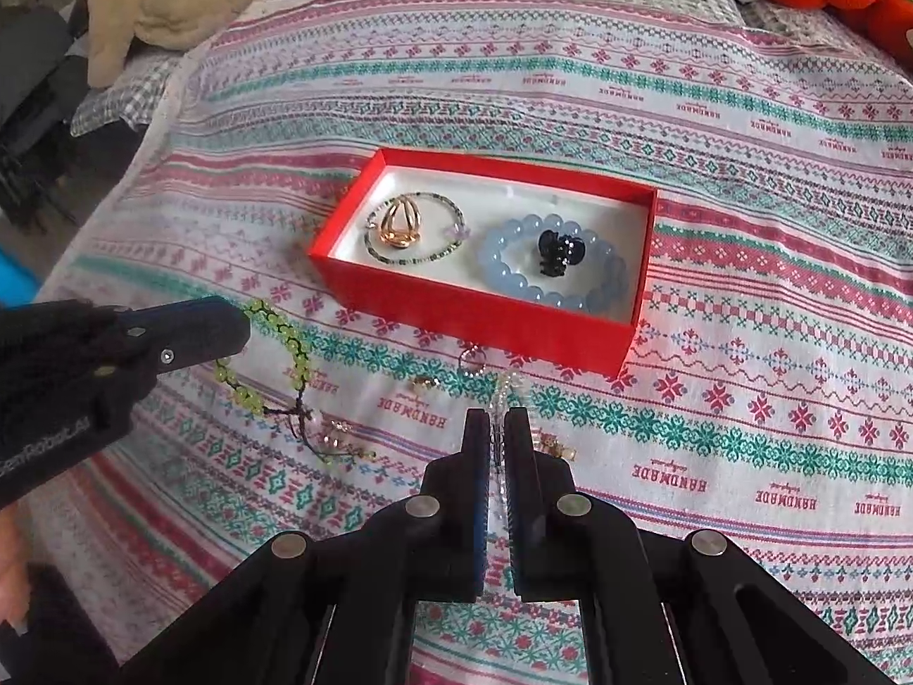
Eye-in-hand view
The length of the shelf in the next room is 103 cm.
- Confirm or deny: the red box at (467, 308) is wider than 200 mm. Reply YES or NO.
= NO
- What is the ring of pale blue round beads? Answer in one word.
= Bracelet
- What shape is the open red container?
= It is rectangular.
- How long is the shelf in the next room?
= 103 cm
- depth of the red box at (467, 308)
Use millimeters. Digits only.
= 217
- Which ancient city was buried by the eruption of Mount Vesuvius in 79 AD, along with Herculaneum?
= Pompeii
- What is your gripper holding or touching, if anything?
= It is holding a clear, beaded piece of jewelry between its jaws.
